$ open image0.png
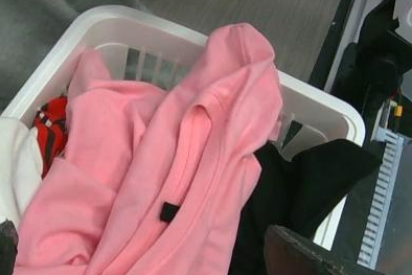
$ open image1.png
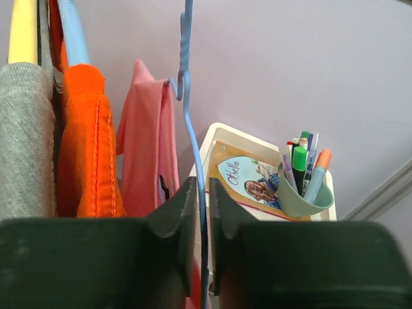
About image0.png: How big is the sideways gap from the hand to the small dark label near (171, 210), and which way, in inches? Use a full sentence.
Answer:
Relative to the jaws, the side-to-side position of the small dark label near (171, 210) is 0.7 inches to the right.
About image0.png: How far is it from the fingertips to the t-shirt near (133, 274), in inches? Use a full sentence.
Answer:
The distance from the fingertips to the t-shirt near (133, 274) is 6.4 inches.
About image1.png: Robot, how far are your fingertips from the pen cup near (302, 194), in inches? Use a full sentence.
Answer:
The pen cup near (302, 194) lies roughly 12.4 inches from the fingertips.
